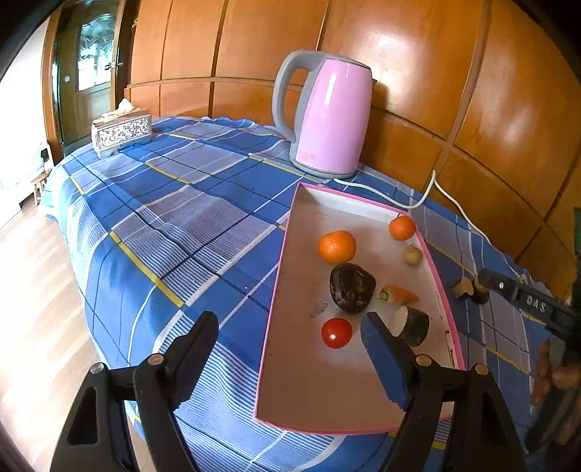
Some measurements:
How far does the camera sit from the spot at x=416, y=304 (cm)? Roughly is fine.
22cm

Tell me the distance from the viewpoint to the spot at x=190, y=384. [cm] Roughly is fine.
7cm

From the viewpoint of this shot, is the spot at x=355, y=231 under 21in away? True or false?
True

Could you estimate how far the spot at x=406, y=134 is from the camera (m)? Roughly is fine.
0.43m

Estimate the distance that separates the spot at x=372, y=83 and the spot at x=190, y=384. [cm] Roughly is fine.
48cm

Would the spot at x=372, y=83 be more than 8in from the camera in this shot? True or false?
True

